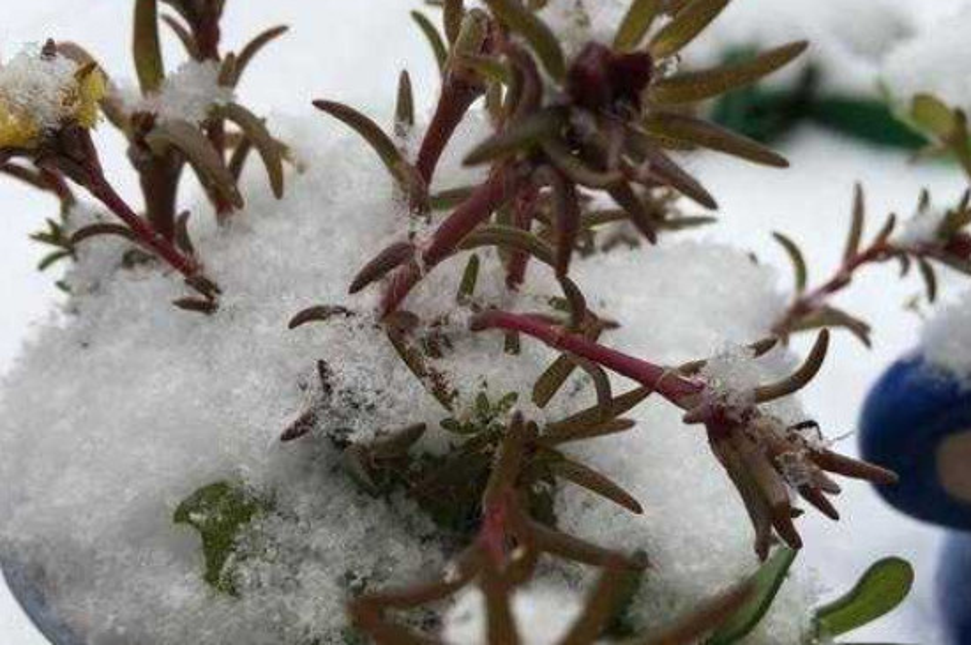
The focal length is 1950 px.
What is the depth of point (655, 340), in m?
0.276
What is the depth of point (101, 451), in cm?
25.0
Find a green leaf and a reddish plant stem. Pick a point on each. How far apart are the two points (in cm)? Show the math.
Green leaf: at (722, 76), depth ≈ 21.5 cm
Reddish plant stem: at (594, 354), depth ≈ 22.6 cm
Offset across the image ≈ 3.4 cm
Depth offset = 22.6 − 21.5 = 1.1 cm
Total distance = √(offset across the image² + depth offset²) = √(3.4² + 1.1²) = 3.6 cm
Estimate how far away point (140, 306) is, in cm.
26.9
